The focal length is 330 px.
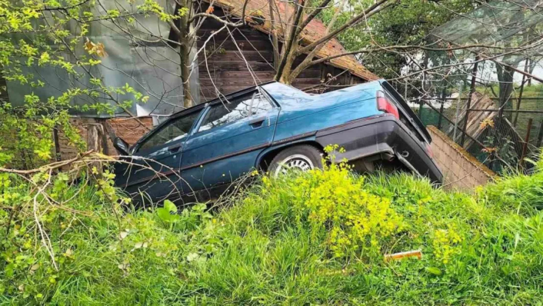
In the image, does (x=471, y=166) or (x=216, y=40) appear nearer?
(x=471, y=166)

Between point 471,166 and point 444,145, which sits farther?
point 444,145

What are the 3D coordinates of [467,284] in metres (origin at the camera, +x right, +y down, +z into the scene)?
(1.45, 0.97, 2.47)

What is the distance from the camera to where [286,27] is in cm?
624

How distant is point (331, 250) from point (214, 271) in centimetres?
97

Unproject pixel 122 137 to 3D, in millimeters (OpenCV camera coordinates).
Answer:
(-3548, -373, 7973)

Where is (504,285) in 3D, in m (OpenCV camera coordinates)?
(1.71, 0.97, 2.46)

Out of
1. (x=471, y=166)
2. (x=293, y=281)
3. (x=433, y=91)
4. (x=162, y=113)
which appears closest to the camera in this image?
(x=293, y=281)

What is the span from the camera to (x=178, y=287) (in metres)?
2.53

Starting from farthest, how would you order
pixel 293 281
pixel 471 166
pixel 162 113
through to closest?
pixel 162 113 > pixel 471 166 > pixel 293 281

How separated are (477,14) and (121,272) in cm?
916

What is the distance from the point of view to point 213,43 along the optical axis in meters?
7.91

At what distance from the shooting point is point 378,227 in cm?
268

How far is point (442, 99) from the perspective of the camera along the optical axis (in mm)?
8539

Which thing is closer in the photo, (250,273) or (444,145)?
(250,273)

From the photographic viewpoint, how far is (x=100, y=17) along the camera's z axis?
453 centimetres

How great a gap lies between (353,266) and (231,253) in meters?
0.99

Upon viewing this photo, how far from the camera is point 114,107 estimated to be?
5430 millimetres

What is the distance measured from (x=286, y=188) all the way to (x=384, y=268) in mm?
1189

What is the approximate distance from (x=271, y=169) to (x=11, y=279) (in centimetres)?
252

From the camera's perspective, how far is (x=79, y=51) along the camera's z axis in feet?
23.4

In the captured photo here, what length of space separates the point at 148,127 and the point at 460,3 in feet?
38.2

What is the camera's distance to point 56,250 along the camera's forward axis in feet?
8.52
